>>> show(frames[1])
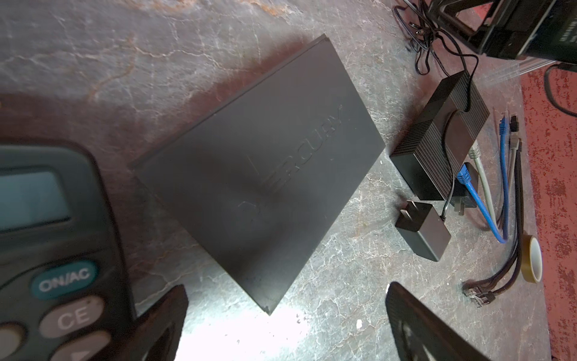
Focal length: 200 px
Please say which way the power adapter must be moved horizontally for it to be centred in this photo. left
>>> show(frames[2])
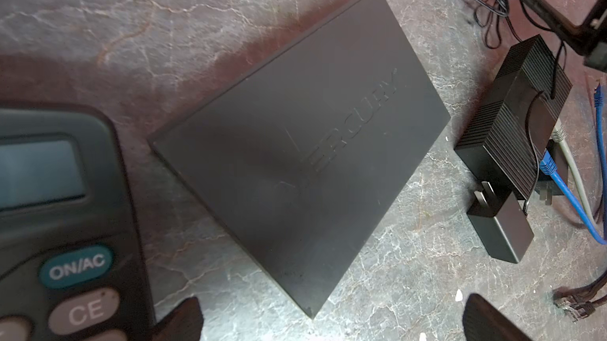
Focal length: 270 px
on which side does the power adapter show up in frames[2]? right
